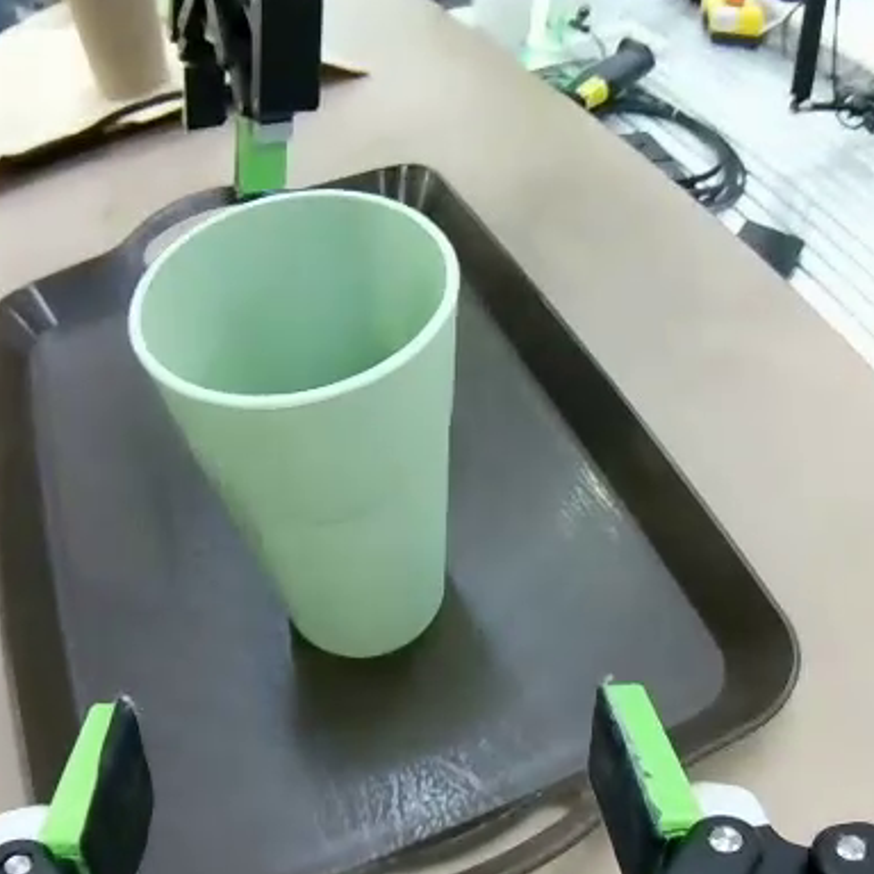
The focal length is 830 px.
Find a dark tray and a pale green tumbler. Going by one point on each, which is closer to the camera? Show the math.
Dark tray: at (315, 774), depth ≈ 29.3 cm
Pale green tumbler: at (294, 319), depth ≈ 26.3 cm
Comparison: 26.3 < 29.3
Closer: pale green tumbler
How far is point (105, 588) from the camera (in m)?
0.347
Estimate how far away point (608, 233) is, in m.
0.486
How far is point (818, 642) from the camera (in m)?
0.316
